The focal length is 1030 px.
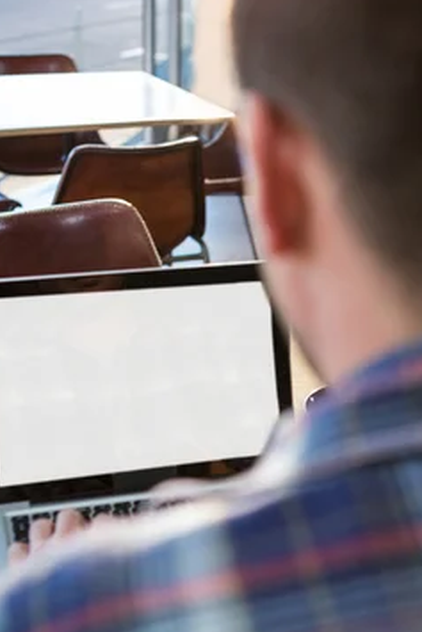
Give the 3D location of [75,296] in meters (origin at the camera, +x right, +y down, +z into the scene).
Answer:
(-0.17, -0.02, 1.34)

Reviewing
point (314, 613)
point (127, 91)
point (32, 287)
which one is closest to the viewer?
point (314, 613)

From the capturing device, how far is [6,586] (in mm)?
445

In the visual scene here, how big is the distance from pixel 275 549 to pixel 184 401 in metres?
0.93

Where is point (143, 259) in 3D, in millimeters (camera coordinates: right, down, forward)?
(-138, -116, 2125)

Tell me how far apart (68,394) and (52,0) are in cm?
724

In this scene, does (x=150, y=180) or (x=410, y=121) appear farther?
(x=150, y=180)

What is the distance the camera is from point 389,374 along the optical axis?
428mm

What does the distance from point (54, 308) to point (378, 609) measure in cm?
98

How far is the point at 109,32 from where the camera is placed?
763cm

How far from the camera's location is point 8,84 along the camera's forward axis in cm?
469

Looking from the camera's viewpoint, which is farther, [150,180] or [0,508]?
[150,180]

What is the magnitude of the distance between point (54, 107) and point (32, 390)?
305 cm

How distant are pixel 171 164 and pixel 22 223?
147 centimetres

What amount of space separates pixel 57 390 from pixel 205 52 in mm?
5315

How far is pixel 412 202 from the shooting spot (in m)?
0.46

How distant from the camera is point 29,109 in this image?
412 cm

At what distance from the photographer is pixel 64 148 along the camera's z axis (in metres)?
4.62

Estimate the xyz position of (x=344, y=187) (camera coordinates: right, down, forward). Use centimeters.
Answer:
(6, -6, 48)

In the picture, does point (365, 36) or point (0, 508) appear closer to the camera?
point (365, 36)

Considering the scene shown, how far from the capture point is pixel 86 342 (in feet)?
4.34

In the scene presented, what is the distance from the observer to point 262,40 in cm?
50

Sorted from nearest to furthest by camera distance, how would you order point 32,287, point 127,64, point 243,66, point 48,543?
point 243,66 → point 48,543 → point 32,287 → point 127,64
